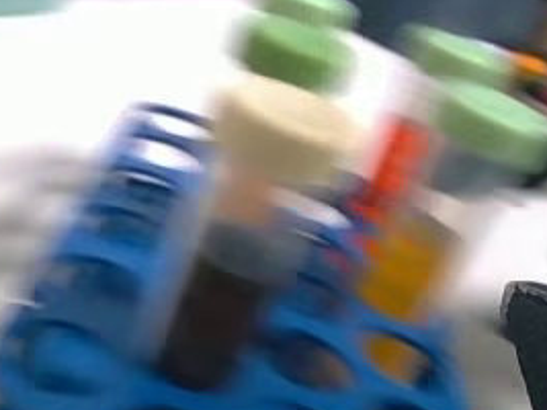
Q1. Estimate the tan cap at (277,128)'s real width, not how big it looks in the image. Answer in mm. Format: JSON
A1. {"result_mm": 30}

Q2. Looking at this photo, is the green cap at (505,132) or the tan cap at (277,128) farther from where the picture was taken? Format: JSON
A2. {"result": "green cap"}

